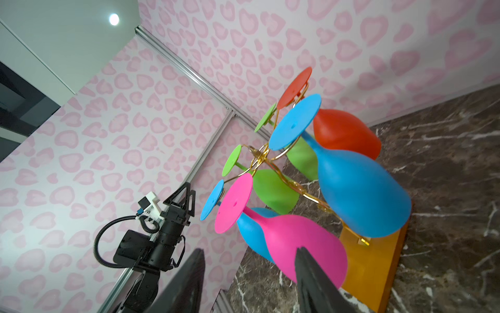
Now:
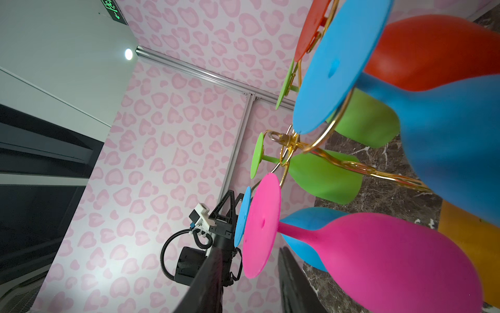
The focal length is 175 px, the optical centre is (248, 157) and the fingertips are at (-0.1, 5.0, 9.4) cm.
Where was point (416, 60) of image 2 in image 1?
[337, 133]
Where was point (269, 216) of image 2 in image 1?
[240, 200]
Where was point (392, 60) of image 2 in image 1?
[327, 128]
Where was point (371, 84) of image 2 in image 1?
[308, 139]
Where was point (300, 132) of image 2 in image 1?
[269, 151]
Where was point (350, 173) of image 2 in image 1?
[291, 192]
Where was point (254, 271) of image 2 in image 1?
[223, 229]
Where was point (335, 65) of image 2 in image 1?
[294, 125]
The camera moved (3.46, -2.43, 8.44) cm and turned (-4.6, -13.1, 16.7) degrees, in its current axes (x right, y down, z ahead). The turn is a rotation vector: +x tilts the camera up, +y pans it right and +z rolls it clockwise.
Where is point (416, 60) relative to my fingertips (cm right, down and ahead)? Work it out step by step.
Match in image 1: (337, 133)
Lens distortion: small
With the camera's turn undone = (337, 133) rotated by (4.6, 13.1, -16.7) degrees = (382, 78)
Shift in x = 382 - 416 = -34 px
Pixels from centre = 382 - 248 = 134 px
Depth = (focal length * move right - pixels from centre * move ahead) / shift = (175 * 3.46 - 134 * 8.44) / (-34) = (605.5 - 1130.96) / (-34) = -525.46 / (-34) = 15.5 cm
Right of the camera: about 14.9 cm
Down from the camera: about -8.1 cm
Offset = (right, down, depth) - fingertips = (14.9, -8.1, 15.5) - (-0.1, 5.0, 9.4) = (15.0, -13.1, 6.1) cm
If I closed now, would that point be between the fingertips? no
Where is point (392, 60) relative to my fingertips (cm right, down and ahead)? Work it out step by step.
Match in image 1: (327, 128)
Lens distortion: small
With the camera's turn undone = (327, 128) rotated by (4.6, 13.1, -16.7) degrees = (367, 77)
Shift in x = 367 - 392 = -25 px
Pixels from centre = 367 - 248 = 119 px
Depth = (focal length * move right - pixels from centre * move ahead) / shift = (175 * 3.46 - 119 * 8.44) / (-25) = (605.5 - 1004.36) / (-25) = -398.86 / (-25) = 16.0 cm
Right of the camera: about 13.2 cm
Down from the camera: about -8.4 cm
Offset = (right, down, depth) - fingertips = (13.2, -8.4, 16.0) - (-0.1, 5.0, 9.4) = (13.3, -13.4, 6.6) cm
If I closed now, would that point be between the fingertips? no
